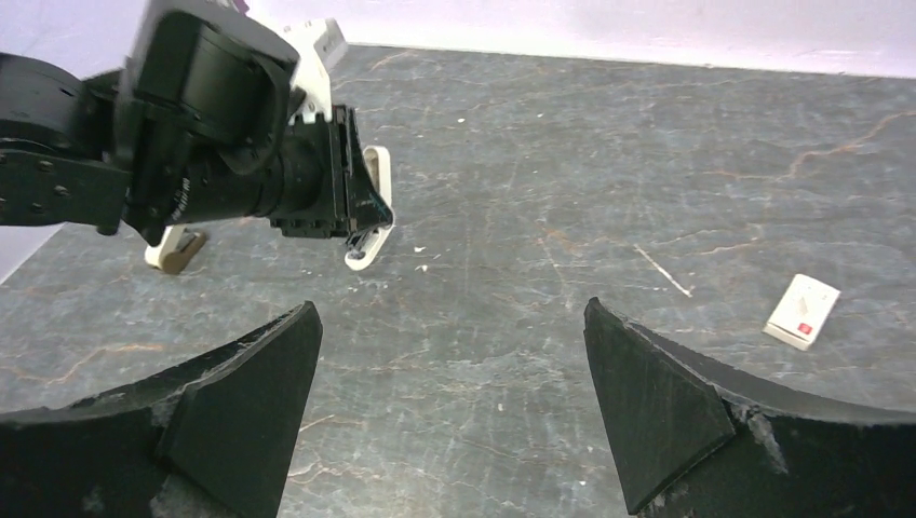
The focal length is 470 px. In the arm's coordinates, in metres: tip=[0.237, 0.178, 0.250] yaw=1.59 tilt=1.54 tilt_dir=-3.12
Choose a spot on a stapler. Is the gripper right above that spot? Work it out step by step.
Stapler: pixel (384, 175)
Spot straight below the gripper: (516, 481)
Gap right in the image ~ -0.096 m
Gap up in the image ~ 0.252 m
Image right, in the arm's axes = (cos(yaw), sin(yaw)) = (cos(1.59), sin(1.59)) = (-0.019, 1.000)
Image up, in the arm's axes = (-sin(yaw), cos(yaw)) = (-1.000, -0.019)
Move = gap right * image right + gap up * image up = -0.096 * (-0.019, 1.000) + 0.252 * (-1.000, -0.019) = (-0.250, -0.101) m
Goal = tip + move = (0.237, 0.178) + (-0.250, -0.101) = (-0.013, 0.077) m
Distance to move = sqrt((-0.250)**2 + (-0.101)**2) = 0.270 m
Lined up (within 0.02 m)? 0.270 >= 0.02, so no
